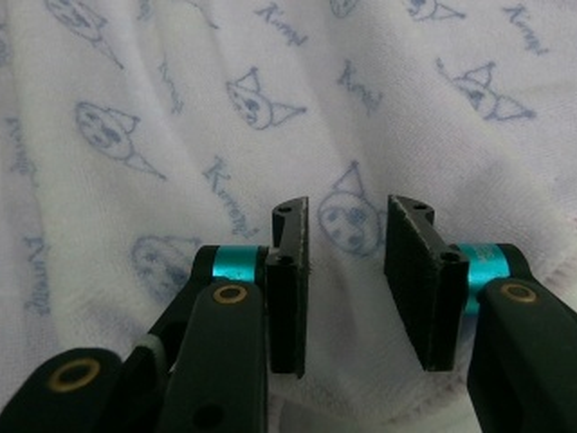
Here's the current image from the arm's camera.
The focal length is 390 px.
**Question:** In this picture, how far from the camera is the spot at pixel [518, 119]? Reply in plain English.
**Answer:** Approximately 5.0 inches.

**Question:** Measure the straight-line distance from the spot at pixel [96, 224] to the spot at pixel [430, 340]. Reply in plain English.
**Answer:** Approximately 3.2 inches.

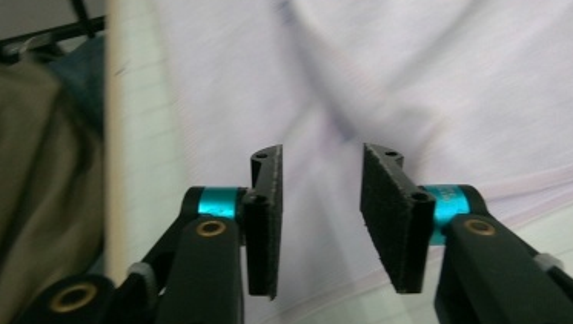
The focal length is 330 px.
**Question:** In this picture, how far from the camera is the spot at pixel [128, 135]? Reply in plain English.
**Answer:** Approximately 6.8 inches.

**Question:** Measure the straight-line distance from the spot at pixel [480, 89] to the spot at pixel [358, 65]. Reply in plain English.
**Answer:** Approximately 2.5 inches.

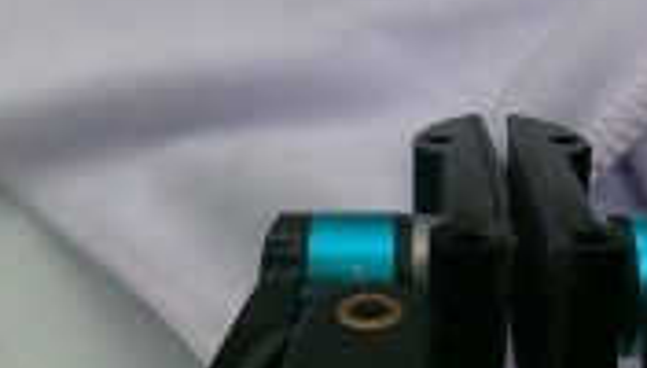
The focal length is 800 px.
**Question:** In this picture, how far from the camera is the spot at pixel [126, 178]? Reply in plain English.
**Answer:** Approximately 9.1 inches.

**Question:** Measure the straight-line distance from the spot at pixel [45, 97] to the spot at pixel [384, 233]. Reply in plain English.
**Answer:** Approximately 6.9 inches.

